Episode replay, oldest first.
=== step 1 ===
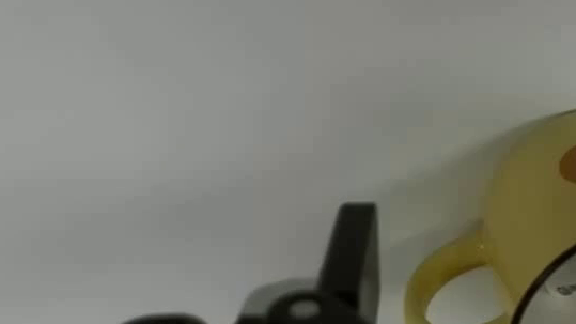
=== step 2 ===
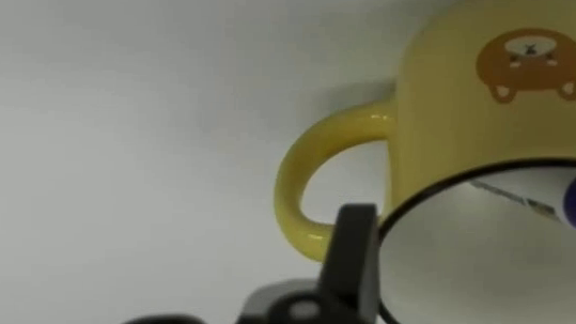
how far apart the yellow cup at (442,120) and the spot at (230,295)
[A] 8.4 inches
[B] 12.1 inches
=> [A]
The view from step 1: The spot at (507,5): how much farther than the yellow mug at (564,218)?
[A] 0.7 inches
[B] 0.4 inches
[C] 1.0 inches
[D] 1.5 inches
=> [D]
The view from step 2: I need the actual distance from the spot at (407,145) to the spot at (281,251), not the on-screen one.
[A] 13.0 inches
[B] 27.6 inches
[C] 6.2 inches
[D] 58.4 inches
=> [C]
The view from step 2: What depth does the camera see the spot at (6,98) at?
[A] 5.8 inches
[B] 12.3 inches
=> [B]
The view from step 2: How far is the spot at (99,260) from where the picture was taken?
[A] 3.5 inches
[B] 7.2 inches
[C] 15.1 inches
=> [C]
